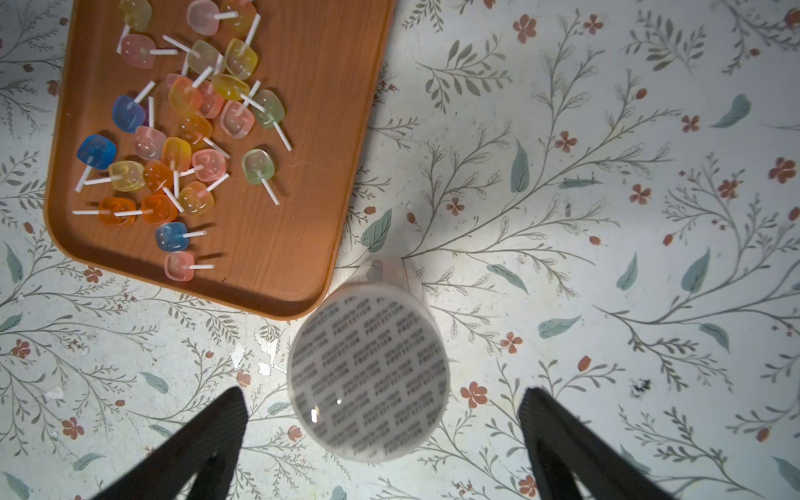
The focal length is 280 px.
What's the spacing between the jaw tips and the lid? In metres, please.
0.017
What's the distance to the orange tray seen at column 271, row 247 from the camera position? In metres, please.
0.212
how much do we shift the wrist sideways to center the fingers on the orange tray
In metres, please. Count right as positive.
-0.090
